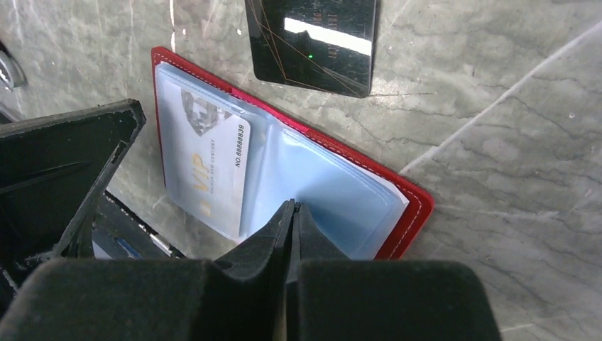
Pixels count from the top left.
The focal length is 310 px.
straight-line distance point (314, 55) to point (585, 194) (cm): 9.7
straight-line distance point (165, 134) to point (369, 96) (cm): 12.3
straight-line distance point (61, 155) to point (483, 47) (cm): 17.8
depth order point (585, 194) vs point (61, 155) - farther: point (61, 155)
